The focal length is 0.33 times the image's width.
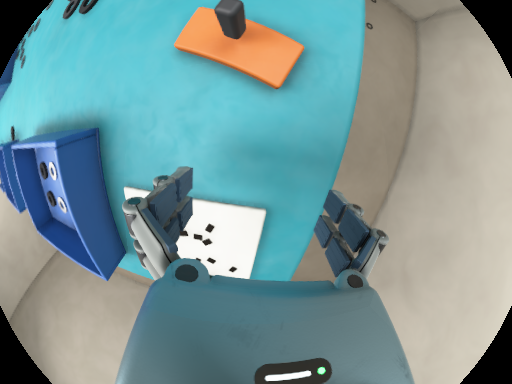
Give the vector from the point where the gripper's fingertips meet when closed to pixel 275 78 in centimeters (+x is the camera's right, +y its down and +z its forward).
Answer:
(1.6, -12.2, -0.9)

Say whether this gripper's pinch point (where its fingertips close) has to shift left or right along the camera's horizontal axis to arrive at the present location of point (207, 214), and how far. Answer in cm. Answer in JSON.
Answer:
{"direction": "left", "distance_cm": 6.8}

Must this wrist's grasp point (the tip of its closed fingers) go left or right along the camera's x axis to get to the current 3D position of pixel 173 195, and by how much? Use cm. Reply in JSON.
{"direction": "left", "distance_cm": 5.7}

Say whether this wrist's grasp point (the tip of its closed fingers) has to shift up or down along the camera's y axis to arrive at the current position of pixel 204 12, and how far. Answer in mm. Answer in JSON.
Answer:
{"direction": "up", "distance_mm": 202}

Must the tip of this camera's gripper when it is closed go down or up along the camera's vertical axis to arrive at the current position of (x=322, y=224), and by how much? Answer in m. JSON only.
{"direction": "down", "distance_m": 0.021}

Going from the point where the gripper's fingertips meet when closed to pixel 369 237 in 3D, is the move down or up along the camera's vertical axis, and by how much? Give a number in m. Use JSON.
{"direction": "down", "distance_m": 0.020}

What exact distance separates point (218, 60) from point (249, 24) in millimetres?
53

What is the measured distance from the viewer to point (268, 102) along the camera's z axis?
167mm

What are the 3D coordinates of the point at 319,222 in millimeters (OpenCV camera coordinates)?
(61, 29, 152)

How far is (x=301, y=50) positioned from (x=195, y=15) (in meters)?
0.123

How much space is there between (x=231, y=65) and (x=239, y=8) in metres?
0.073

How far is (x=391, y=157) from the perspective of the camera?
0.949 m

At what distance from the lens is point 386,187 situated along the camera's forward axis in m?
1.057

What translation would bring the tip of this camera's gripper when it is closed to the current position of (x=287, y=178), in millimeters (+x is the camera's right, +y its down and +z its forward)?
(36, -26, 58)

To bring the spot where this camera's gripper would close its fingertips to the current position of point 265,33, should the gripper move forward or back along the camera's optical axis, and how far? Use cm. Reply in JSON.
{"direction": "back", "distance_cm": 3.2}

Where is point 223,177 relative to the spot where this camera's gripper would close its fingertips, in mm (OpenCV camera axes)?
(-43, -27, 57)

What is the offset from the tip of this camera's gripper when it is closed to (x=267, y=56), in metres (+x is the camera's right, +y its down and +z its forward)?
(0.008, -0.144, -0.019)

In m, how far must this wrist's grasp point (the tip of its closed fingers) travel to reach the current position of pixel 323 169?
0.105

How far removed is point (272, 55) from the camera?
0.422ft

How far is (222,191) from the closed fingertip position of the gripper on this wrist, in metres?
0.080
